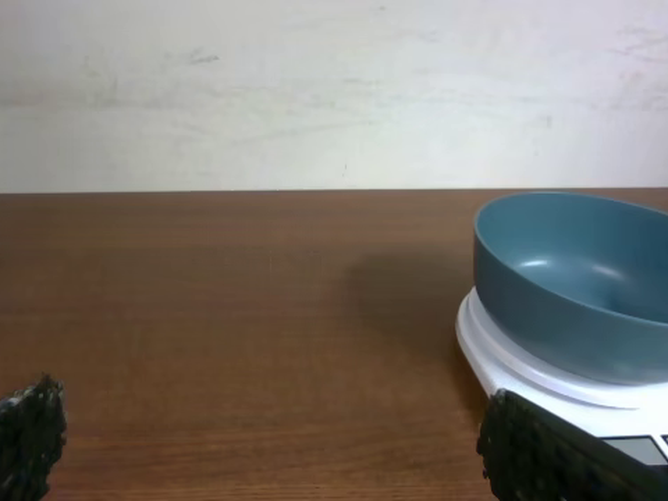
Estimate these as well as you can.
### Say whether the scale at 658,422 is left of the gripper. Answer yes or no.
no

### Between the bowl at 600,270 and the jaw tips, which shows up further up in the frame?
the bowl at 600,270

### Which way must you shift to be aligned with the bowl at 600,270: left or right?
right

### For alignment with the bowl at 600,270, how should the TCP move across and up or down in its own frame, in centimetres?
right by 25.5 centimetres; down by 9.9 centimetres

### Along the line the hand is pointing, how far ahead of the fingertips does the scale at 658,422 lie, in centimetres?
roughly 12.6 centimetres

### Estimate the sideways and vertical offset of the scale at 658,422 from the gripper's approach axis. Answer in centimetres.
right by 22.8 centimetres; down by 13.8 centimetres

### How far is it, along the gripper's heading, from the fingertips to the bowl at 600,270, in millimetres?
roughly 243 millimetres

